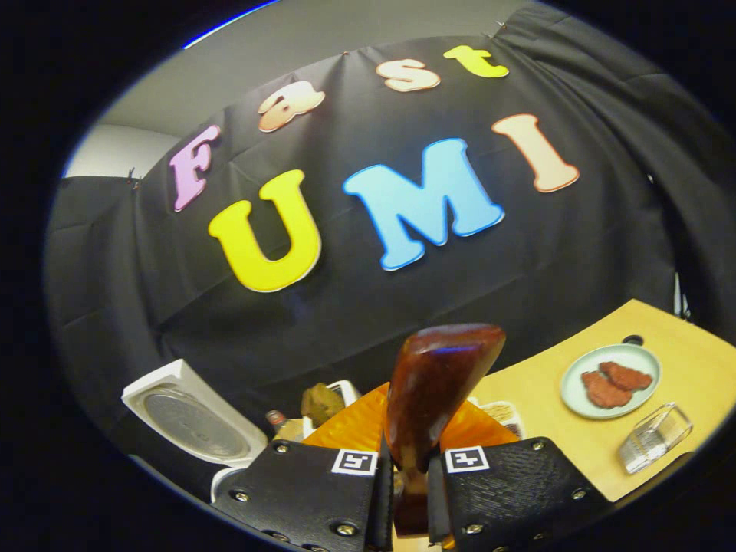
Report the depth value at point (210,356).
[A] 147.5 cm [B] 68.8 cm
[B]
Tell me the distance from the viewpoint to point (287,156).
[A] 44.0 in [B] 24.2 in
[B]
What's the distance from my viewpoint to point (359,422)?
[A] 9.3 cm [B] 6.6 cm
[A]
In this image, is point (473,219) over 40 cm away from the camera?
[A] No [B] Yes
[B]
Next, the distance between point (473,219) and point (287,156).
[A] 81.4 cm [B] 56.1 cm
[B]
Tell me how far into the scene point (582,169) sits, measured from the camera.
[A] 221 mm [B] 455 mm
[B]
